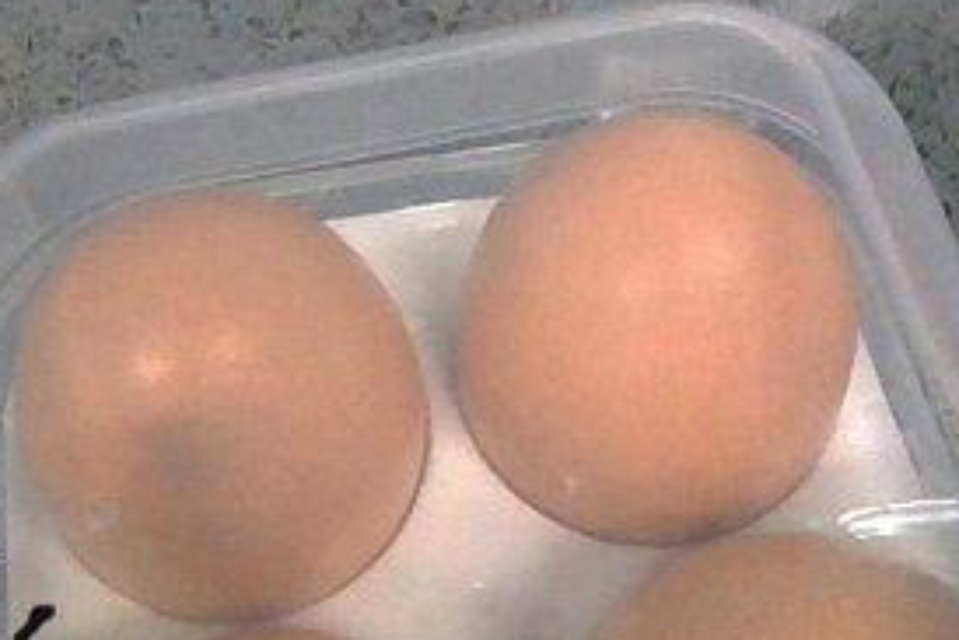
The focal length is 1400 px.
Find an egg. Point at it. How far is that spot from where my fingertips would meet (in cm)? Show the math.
Where the fingertips would meet: at (550, 525), depth ≈ 10.2 cm
Egg: at (659, 295), depth ≈ 13.0 cm
Forward = object depth − fingertip depth = 13.0 − 10.2 = 2.8 cm
Right of the fingertips ≈ 1.3 cm
Down from the fingertips ≈ -1.5 cm
Straight-line distance = √(forward² + right² + down²) = √(2.8² + 1.3² + (-1.5)²) = 3.4 cm
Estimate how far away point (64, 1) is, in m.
0.23
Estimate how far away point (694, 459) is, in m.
0.13
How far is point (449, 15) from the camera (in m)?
0.23
